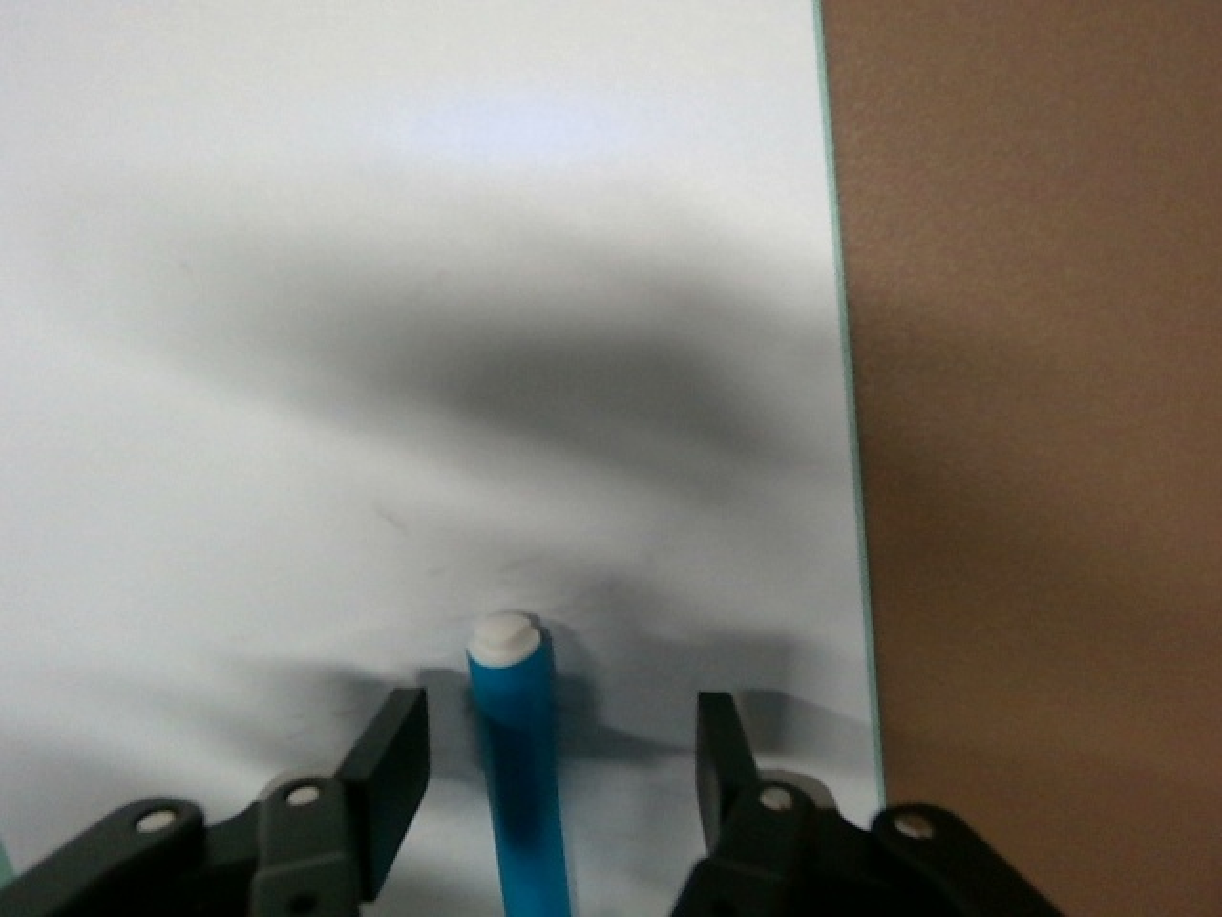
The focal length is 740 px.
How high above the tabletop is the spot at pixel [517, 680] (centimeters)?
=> ~1.6 centimeters
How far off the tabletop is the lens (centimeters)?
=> ~14.9 centimeters
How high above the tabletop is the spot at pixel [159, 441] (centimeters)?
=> ~0.0 centimeters
